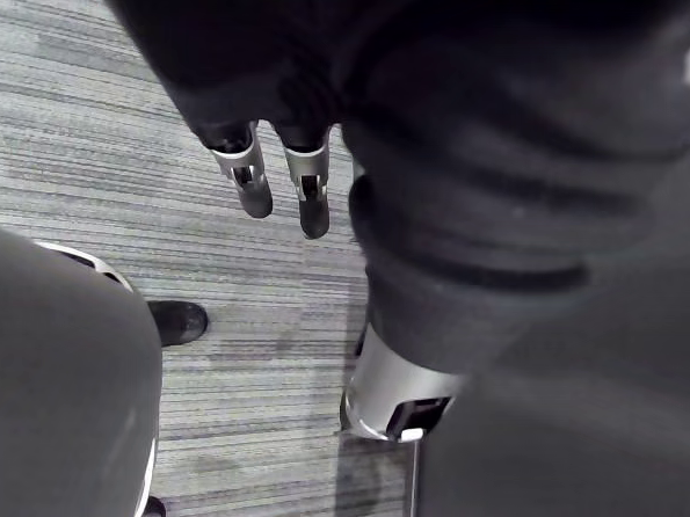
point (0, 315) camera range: 5.2 inches.
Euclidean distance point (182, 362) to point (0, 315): 17.7 inches.
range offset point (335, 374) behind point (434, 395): 21.5 inches.
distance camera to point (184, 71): 2.9 inches.
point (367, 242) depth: 2.8 inches.
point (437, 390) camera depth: 3.1 inches.
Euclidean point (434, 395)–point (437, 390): 0.1 inches.
